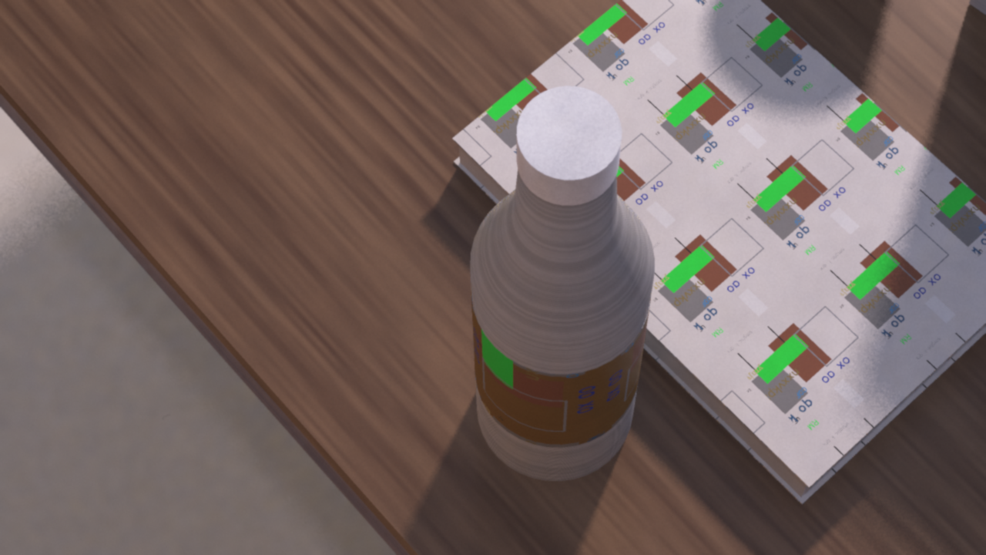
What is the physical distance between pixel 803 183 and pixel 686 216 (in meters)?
0.048

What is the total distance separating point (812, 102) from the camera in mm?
850

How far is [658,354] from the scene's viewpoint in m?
0.828

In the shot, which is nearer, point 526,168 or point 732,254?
point 526,168

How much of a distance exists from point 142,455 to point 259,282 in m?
0.686

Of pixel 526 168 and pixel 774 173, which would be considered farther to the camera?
pixel 774 173

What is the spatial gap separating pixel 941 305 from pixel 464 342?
183 mm

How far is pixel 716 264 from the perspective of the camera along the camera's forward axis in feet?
2.699

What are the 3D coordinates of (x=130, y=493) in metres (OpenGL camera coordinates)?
(-0.252, -0.150, -1.491)

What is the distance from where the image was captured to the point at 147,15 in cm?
89.3

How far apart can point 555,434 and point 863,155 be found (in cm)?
17.9

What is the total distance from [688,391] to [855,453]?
0.067m

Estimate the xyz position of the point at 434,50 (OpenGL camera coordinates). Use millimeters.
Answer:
(-24, 94, -885)

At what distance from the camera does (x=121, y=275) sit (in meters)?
1.556

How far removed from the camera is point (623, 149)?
2.763ft

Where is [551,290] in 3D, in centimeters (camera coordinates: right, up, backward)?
(1.8, -0.4, -66.5)

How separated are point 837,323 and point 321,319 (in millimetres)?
199

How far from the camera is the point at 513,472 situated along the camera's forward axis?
2.668 feet

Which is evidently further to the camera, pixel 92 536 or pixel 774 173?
pixel 92 536

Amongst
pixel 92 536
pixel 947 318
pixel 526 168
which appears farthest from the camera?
pixel 92 536

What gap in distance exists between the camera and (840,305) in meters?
0.815

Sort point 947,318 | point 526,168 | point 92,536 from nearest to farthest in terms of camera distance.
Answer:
point 526,168 → point 947,318 → point 92,536

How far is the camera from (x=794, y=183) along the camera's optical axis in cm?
83.6
